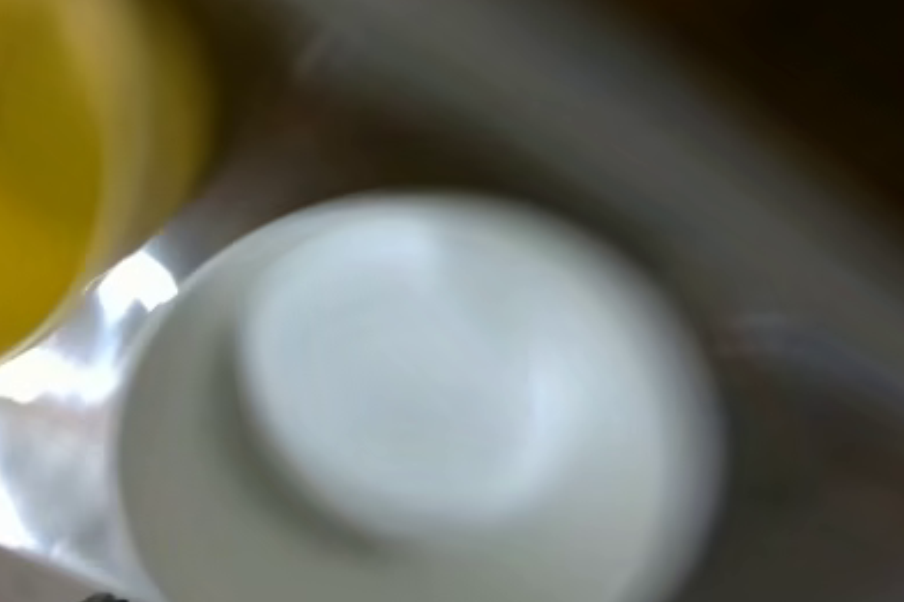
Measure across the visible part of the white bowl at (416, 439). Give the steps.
Actual size ~ 16.7 cm
Opposite edges: (114, 454), (720, 454)
Size in pixels = 720 - 114 = 606 px
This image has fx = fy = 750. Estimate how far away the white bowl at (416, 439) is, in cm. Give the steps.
Distance = focal length * actual size / size in pixels = 750 * 16.7 / 606 = 20.7 cm
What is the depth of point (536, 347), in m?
0.19
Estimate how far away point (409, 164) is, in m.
0.18
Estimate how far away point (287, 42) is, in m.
0.17
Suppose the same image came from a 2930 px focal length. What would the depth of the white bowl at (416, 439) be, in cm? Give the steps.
Distance = focal length * actual size / size in pixels = 2930 * 16.7 / 606 = 80.7 cm
